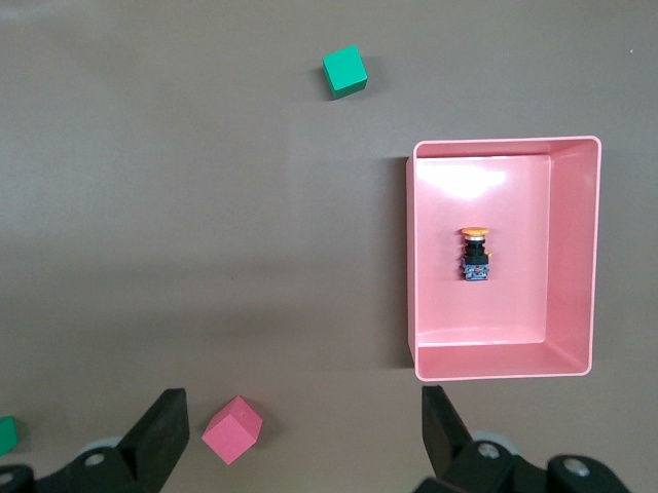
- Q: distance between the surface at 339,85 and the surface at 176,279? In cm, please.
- 38.6 cm
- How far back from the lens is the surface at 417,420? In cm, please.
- 65.7 cm
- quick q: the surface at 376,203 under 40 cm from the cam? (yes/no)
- no
